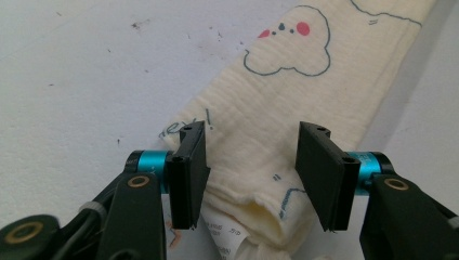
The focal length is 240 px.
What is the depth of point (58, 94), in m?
0.13
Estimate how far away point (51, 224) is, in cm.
5.3
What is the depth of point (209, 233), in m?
0.09
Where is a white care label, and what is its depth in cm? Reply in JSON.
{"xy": [228, 232], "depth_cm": 8.5}
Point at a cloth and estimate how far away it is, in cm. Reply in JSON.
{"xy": [313, 74], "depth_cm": 13.5}
